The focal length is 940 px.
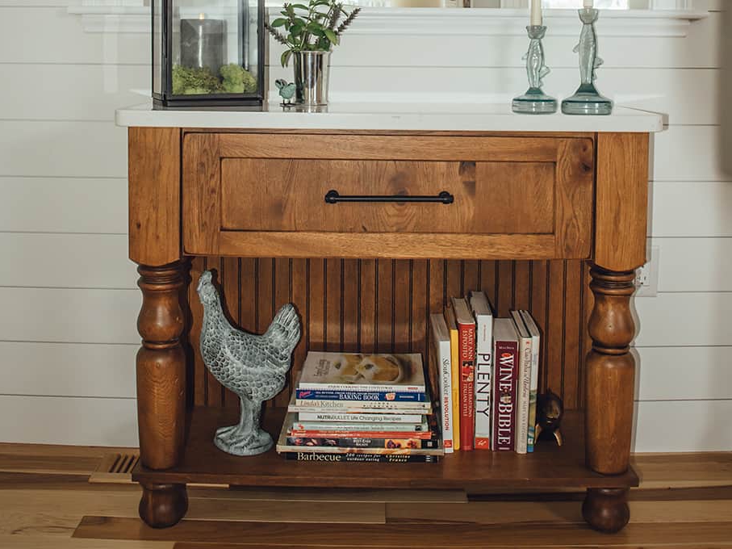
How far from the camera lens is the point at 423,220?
1.45 m

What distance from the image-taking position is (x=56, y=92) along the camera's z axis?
1813mm

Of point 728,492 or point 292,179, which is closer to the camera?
point 292,179

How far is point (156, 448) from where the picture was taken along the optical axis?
59.5 inches

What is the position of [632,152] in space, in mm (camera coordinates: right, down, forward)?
(406, -185, 1427)

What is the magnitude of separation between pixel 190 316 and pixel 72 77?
0.51 m

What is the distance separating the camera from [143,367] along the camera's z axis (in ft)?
4.89

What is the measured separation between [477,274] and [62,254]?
82 cm

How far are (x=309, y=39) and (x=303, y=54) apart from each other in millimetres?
100

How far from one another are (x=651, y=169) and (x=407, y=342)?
59cm

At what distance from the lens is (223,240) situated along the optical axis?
146 cm

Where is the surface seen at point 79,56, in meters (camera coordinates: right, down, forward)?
(-0.55, -0.42, 1.80)

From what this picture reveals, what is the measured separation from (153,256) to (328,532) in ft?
1.79

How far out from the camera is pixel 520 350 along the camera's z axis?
1605mm

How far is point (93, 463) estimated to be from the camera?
1.85 m

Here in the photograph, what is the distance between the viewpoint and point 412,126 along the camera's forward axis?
4.66ft

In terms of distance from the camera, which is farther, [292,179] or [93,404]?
[93,404]

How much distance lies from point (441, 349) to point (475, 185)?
12.2 inches

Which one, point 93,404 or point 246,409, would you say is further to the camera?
point 93,404

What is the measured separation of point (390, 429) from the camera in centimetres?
158

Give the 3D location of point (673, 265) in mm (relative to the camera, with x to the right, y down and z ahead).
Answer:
(611, -18, 1859)
